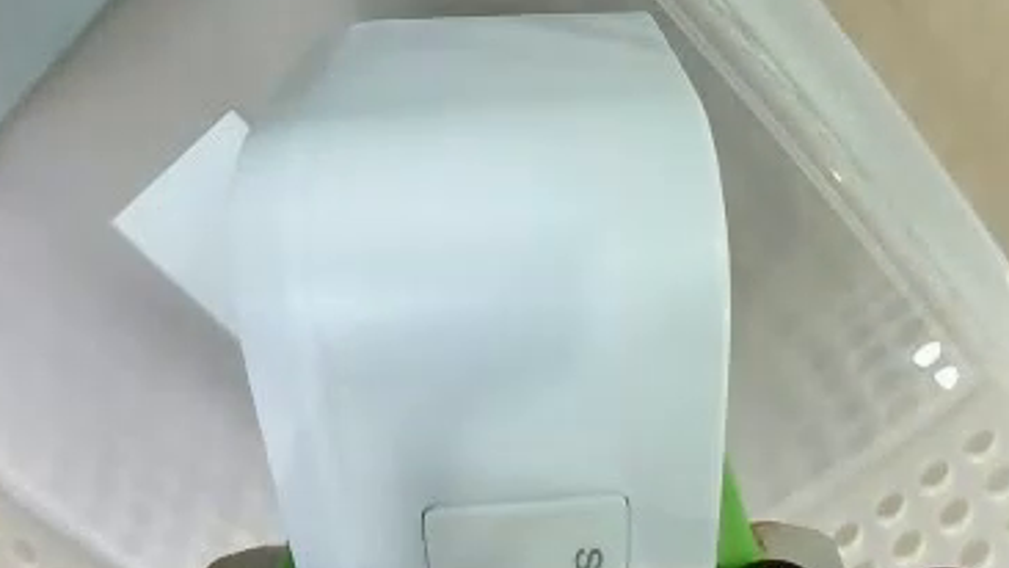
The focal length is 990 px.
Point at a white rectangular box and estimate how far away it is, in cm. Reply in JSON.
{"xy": [470, 301], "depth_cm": 8.7}
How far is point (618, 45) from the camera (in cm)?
11.5
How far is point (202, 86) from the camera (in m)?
0.174
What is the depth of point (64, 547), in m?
0.220
